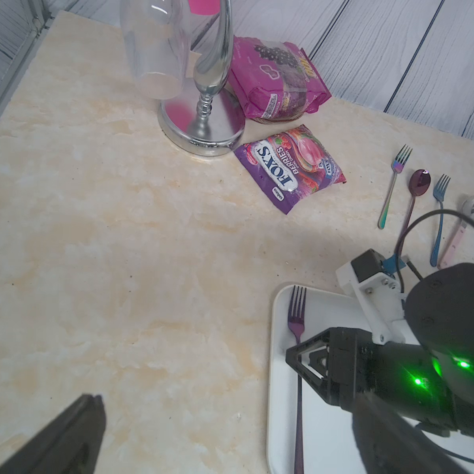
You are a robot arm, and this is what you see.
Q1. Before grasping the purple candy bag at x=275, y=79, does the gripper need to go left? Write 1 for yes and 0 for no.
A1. 0

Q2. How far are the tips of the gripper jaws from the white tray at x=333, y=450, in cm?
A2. Around 29.5 cm to the white tray at x=333, y=450.

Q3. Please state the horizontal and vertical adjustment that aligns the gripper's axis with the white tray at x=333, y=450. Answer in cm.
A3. It's 13.2 cm right and 24.0 cm down in the gripper's frame.

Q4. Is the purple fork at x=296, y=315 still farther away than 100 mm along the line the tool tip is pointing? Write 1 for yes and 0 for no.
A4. 1

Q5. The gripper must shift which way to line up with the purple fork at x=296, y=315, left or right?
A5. It's right for the purple fork at x=296, y=315.

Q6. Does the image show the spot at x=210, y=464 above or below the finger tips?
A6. In the image, the spot at x=210, y=464 is below the finger tips.

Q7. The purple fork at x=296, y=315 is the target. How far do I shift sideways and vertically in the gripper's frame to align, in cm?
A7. It's 10.2 cm right and 14.0 cm down.

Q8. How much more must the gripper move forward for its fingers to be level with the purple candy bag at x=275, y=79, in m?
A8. About 0.422 m, forward only.

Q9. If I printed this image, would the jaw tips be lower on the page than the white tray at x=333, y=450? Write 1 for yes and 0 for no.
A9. 0.

